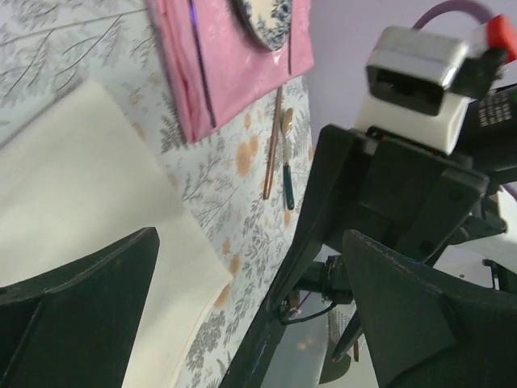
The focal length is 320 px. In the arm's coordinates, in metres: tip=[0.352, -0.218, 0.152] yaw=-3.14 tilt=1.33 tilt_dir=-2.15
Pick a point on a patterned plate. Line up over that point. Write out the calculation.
Patterned plate: at (266, 16)
Spot straight below the gripper: (68, 229)
Error right in the picture ≈ 0.274 m
Error up in the picture ≈ 0.302 m
Picture right, in the arm's axes = (cos(yaw), sin(yaw)) = (cos(-3.14), sin(-3.14)) = (-1.000, -0.002)
Picture up, in the arm's axes = (-sin(yaw), cos(yaw)) = (0.002, -1.000)
Move = error right · picture right + error up · picture up = 0.274 · (-1.000, -0.002) + 0.302 · (0.002, -1.000) = (-0.273, -0.303) m
Goal = tip + move = (0.352, -0.218) + (-0.273, -0.303) = (0.079, -0.521) m
Length of the move = √((-0.273)² + (-0.303)²) = 0.408 m
Already lined up (within 0.02 m)? 0.408 ≥ 0.02, so no
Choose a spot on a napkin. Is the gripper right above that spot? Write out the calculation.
Napkin: at (83, 183)
Spot straight below the gripper: (68, 229)
Error right in the picture ≈ 0.008 m
Error up in the picture ≈ 0.030 m
Picture right, in the arm's axes = (cos(yaw), sin(yaw)) = (cos(-3.14), sin(-3.14)) = (-1.000, -0.002)
Picture up, in the arm's axes = (-sin(yaw), cos(yaw)) = (0.002, -1.000)
Move = error right · picture right + error up · picture up = 0.008 · (-1.000, -0.002) + 0.030 · (0.002, -1.000) = (-0.008, -0.030) m
Goal = tip + move = (0.352, -0.218) + (-0.008, -0.030) = (0.344, -0.248) m
Length of the move = √((-0.008)² + (-0.030)²) = 0.031 m
Lined up (within 0.02 m)? 0.031 ≥ 0.02, so no
